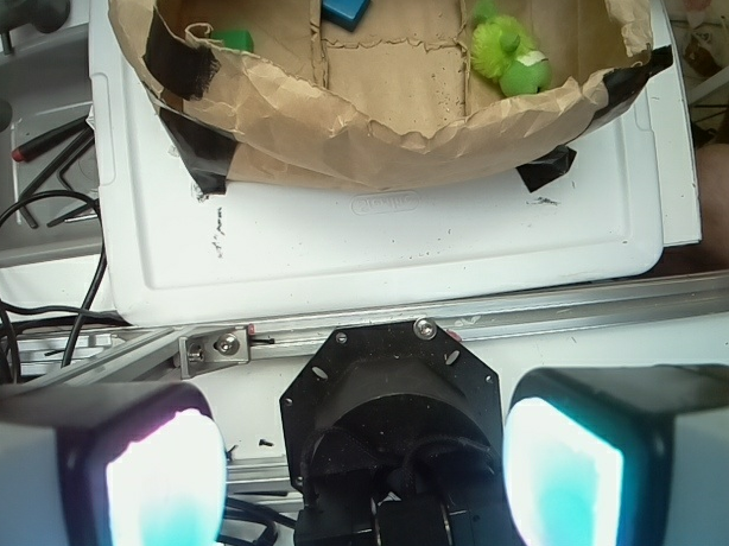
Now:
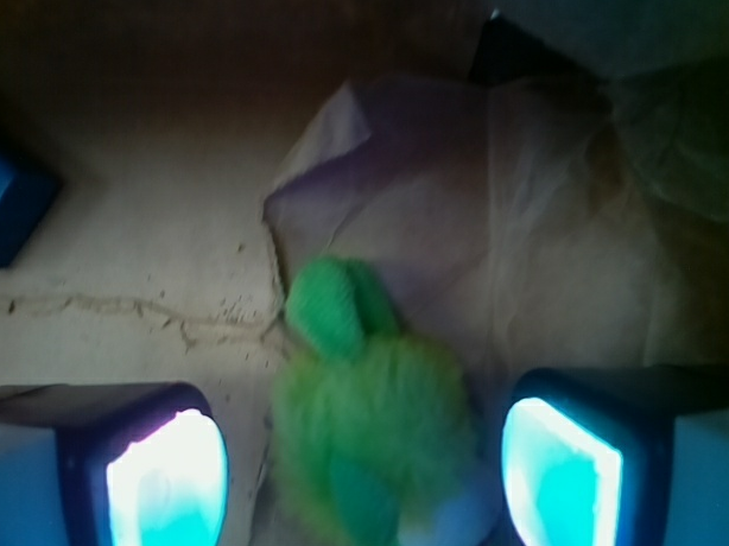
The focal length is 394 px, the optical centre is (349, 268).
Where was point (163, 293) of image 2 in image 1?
[415, 34]
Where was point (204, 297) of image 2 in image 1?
[430, 34]
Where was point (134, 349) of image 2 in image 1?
[407, 54]
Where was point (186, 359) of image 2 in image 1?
[426, 56]
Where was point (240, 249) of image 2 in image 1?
[440, 17]
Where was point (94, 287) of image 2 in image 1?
[390, 35]
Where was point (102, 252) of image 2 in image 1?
[391, 22]
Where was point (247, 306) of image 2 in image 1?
[445, 35]
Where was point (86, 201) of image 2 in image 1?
[383, 5]
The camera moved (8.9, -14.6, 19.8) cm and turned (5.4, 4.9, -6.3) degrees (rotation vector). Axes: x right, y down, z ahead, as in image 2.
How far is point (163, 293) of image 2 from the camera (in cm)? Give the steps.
In image 1: (415, 34)
Lens distortion: too large to triangulate
Depth by eye: about 10.1 cm
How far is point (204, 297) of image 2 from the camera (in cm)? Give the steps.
In image 1: (430, 34)
Lens distortion: too large to triangulate
Depth by eye: about 10.1 cm
